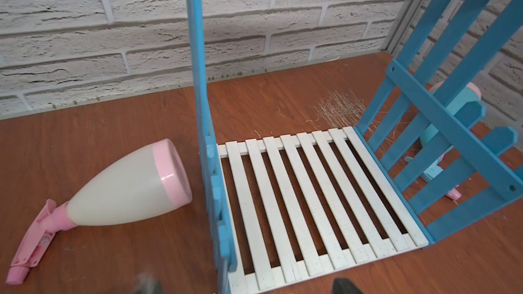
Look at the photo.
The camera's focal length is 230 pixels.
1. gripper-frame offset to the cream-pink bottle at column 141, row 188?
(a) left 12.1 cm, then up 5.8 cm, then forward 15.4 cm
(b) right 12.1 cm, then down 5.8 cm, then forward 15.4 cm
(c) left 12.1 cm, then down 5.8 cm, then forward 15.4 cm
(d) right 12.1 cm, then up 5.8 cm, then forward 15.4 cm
c
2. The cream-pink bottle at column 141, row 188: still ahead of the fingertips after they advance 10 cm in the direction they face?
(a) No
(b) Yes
b
